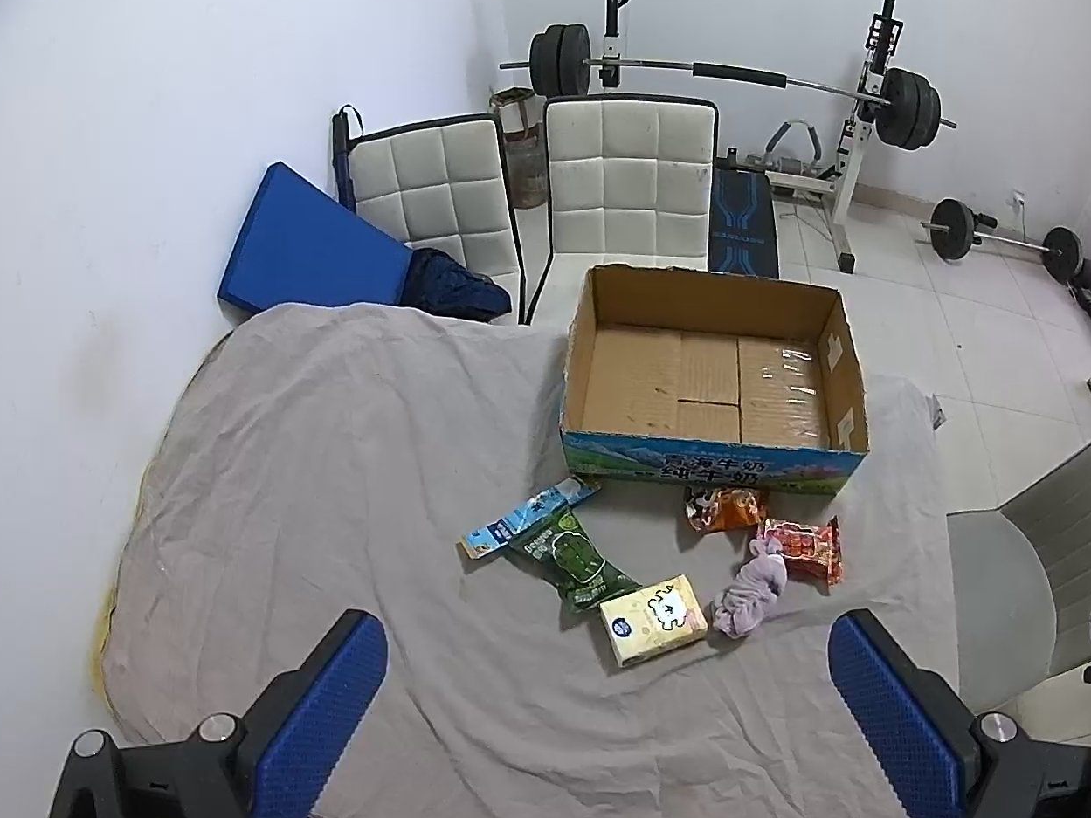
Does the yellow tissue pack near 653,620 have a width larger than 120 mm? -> No.
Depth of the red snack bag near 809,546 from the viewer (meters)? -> 0.531 m.
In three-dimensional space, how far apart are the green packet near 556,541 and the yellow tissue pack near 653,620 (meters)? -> 0.128 m.
